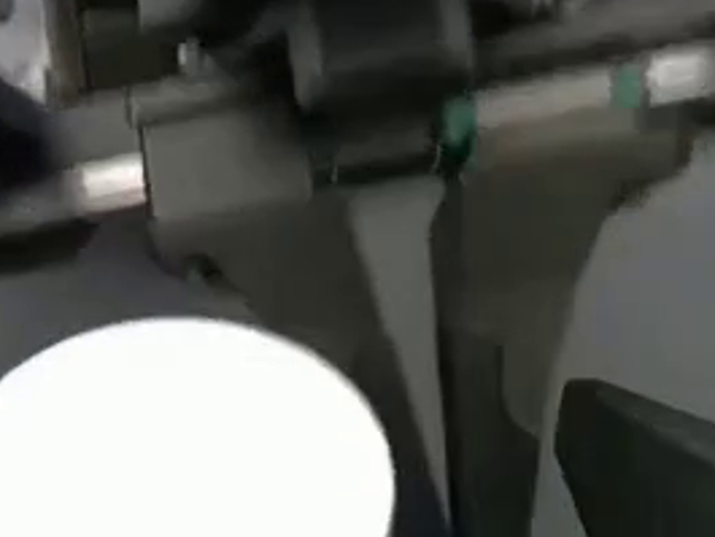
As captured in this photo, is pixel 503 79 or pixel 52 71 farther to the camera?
pixel 52 71

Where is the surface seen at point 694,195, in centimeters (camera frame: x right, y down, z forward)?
(11.0, -2.4, 32.4)

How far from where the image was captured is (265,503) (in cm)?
8.3

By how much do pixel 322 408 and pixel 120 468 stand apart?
0.022 metres

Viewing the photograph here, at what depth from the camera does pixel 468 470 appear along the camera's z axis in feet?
0.415

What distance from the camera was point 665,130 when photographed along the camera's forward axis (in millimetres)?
117

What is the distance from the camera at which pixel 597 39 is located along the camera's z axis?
129 millimetres

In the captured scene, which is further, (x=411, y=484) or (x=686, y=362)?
(x=686, y=362)

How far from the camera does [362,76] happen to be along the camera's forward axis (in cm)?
11.2

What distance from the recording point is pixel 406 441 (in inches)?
5.01

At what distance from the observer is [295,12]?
0.114m

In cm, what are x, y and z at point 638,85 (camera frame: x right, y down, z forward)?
(3.7, -2.5, 12.9)

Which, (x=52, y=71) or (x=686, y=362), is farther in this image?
(x=52, y=71)

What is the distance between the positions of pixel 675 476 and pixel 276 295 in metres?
0.054

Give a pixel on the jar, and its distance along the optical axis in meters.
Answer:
[165,492], 0.083 meters

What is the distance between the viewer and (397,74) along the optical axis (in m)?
0.112

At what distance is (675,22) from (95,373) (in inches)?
3.60

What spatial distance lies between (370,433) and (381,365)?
0.035 m
